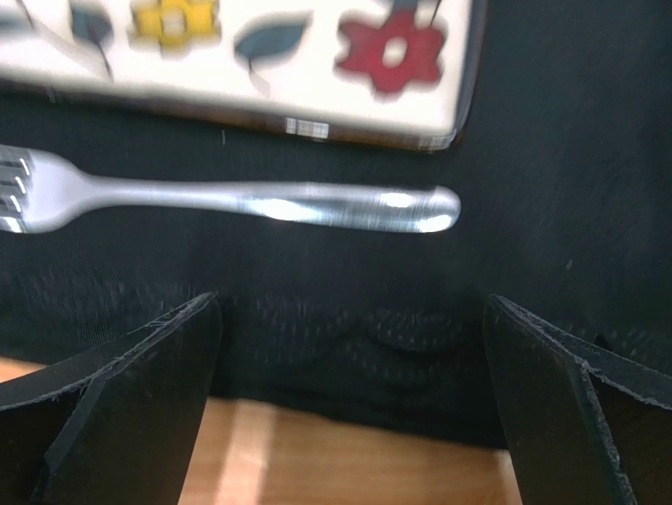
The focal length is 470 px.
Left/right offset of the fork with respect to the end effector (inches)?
Left by 4.8 inches.
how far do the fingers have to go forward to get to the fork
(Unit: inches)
1.6 inches.
